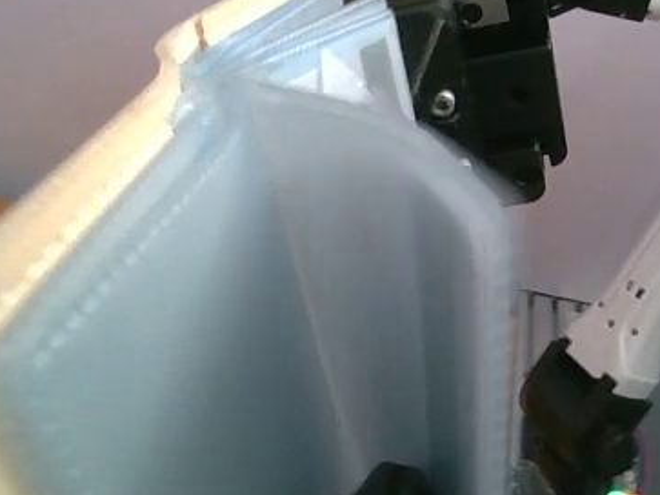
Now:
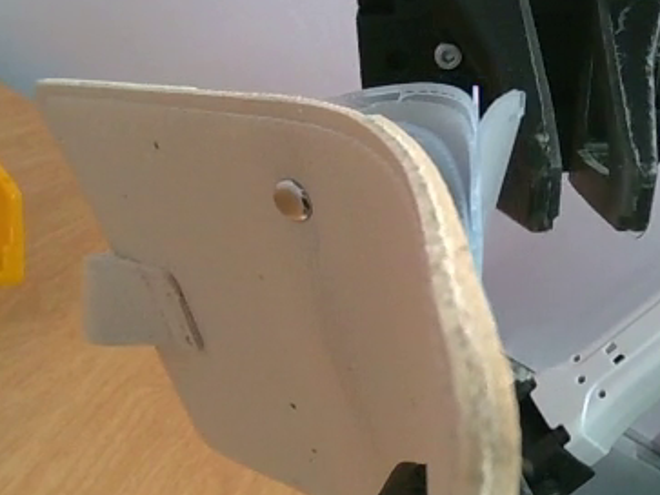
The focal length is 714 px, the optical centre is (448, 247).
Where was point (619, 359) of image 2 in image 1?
[640, 293]
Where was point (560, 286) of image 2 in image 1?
[593, 218]
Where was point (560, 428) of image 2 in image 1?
[605, 376]
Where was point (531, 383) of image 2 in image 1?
[565, 340]
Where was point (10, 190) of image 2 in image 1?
hidden
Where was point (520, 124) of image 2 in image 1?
moved
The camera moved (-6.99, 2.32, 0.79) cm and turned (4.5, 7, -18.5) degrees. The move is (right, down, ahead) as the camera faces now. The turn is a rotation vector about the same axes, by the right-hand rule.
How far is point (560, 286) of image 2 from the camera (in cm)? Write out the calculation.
In image 1: (593, 218)
Lens distortion: small
Without the rotation = (593, 218) rotated by (-4.5, -7, 18.5) degrees = (498, 306)
Shift in x = 498 - 560 = -62 px
Pixels from centre = 498 - 448 = 50 px
Depth = (focal length · move right - pixels from centre · move ahead) / shift = (714 · (-6.99) - 50 · 0.79) / (-62) = (-4990.86 - 39.5) / (-62) = -5030.36 / (-62) = 81.1 cm
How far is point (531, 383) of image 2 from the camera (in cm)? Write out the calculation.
In image 1: (565, 340)
Lens distortion: small
Without the rotation = (565, 340) rotated by (-4.5, -7, 18.5) degrees = (435, 414)
Shift in x = 435 - 531 = -96 px
Pixels from centre = 435 - 448 = -13 px
Depth = (focal length · move right - pixels from centre · move ahead) / shift = (714 · (-6.99) - (-13) · 0.79) / (-96) = (-4990.86 - (-10.27)) / (-96) = -4980.59 / (-96) = 51.9 cm
